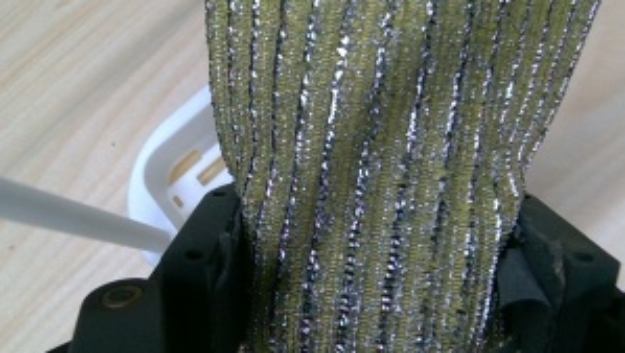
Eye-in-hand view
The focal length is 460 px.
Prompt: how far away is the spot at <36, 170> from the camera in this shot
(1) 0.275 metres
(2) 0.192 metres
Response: 2

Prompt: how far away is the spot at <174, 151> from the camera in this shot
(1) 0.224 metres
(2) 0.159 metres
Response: 2

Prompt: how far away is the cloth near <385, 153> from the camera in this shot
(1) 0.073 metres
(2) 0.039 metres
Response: 1

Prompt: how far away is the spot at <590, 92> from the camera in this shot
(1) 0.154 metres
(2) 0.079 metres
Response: 1

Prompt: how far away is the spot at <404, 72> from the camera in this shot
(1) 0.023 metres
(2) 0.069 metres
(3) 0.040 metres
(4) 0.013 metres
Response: 2

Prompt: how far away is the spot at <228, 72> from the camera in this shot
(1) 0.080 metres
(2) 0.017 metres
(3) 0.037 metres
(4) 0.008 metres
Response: 1

